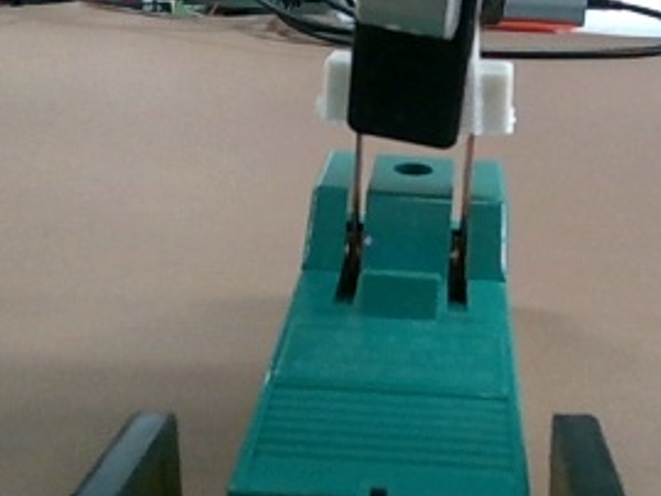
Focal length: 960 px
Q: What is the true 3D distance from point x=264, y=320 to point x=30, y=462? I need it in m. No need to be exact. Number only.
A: 0.07
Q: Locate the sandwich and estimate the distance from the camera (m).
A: not in this picture
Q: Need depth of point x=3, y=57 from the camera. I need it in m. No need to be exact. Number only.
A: 0.53
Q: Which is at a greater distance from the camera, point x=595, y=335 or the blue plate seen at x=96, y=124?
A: blue plate not visible
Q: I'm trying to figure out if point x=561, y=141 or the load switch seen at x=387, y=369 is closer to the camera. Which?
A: load switch seen at x=387, y=369
